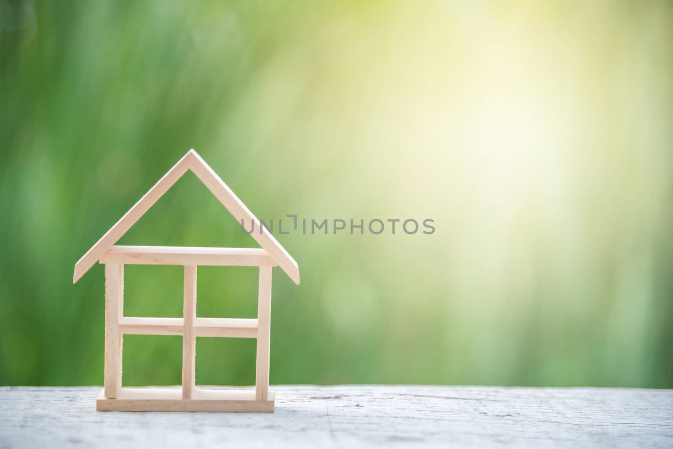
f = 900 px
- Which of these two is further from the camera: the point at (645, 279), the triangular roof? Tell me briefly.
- Farther: the point at (645, 279)
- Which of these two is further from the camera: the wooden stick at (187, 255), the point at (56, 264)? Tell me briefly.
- Farther: the point at (56, 264)
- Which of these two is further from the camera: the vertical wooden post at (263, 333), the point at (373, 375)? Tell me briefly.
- Farther: the point at (373, 375)
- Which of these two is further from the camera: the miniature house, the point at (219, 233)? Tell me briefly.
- Farther: the point at (219, 233)
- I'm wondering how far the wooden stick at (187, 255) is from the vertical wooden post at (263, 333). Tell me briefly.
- Around 4.2 cm, point to point.
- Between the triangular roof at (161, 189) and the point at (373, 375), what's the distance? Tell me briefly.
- I'd say 14.9 cm.
